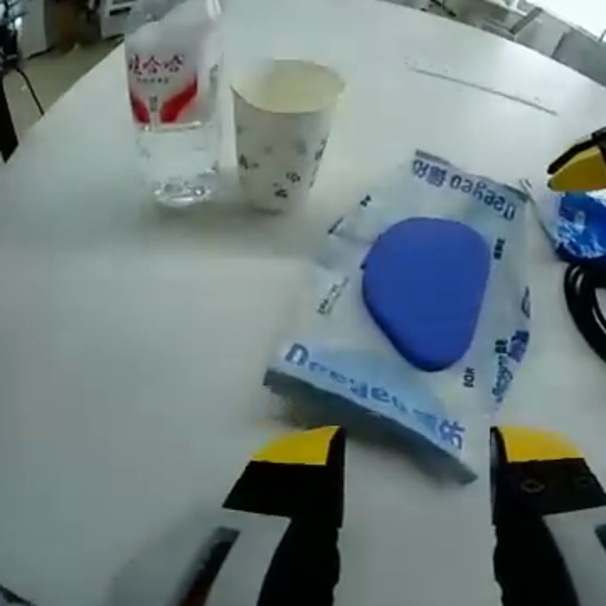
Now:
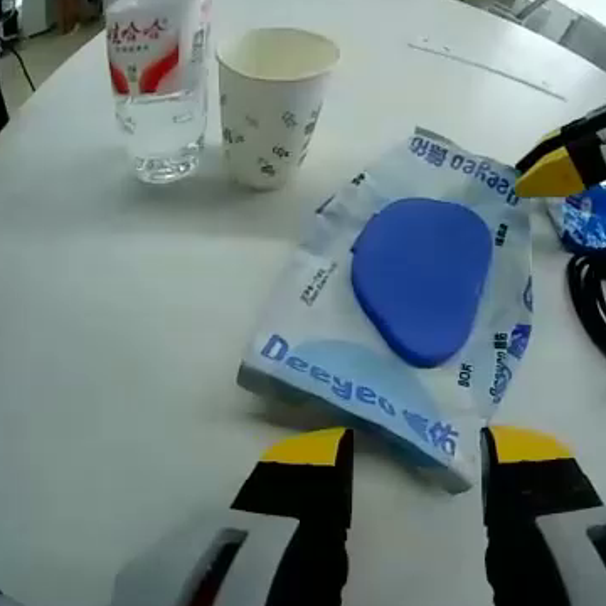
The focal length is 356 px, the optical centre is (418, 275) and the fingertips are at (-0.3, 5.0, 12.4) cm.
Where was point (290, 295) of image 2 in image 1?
[307, 308]
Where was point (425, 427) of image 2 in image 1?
[434, 424]
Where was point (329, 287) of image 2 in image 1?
[342, 299]
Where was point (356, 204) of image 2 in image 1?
[363, 224]
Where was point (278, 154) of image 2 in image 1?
[291, 179]
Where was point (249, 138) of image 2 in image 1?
[264, 165]
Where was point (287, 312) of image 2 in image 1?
[305, 323]
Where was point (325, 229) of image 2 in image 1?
[337, 248]
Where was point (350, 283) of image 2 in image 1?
[362, 296]
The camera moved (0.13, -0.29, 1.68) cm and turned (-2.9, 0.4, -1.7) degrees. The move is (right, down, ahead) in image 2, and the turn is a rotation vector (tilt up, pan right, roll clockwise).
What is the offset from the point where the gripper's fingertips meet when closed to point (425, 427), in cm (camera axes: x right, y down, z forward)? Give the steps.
In image 1: (434, 424)
Lens distortion: small
Corrected for the turn = (434, 424) rotated by (2.9, -0.4, 1.7) degrees = (427, 404)
Disparity in y = 404 - 427 = -23 px
Pixels from centre = 404 - 275 = 129 px
Depth = (focal length * move down - pixels from centre * move ahead) / disparity = (356 * (-0.29) - 129 * 1.68) / (-23) = (-103.24 - 216.72) / (-23) = -319.96 / (-23) = 13.9 cm
Right of the camera: about 0.3 cm
Down from the camera: about 6.3 cm
From the fingertips = (right, down, depth) - fingertips = (0.3, 6.3, 13.9) - (-0.3, 5.0, 12.4) = (0.6, 1.3, 1.5) cm
Between the fingers? maybe
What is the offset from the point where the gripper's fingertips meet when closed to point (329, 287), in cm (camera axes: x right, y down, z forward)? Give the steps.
In image 1: (342, 299)
Lens distortion: too large to triangulate
Estimated depth: about 15.9 cm
Right of the camera = (x - centre x) * depth / focal length = (329 - 418) * 15.9 / 356 = -4.0 cm
Down from the camera = (y - centre y) * depth / focal length = (287 - 275) * 15.9 / 356 = 0.5 cm
From the fingertips = (right, down, depth) - fingertips = (-4.0, 0.5, 15.9) - (-0.3, 5.0, 12.4) = (-3.7, -4.5, 3.5) cm
Between the fingers? no
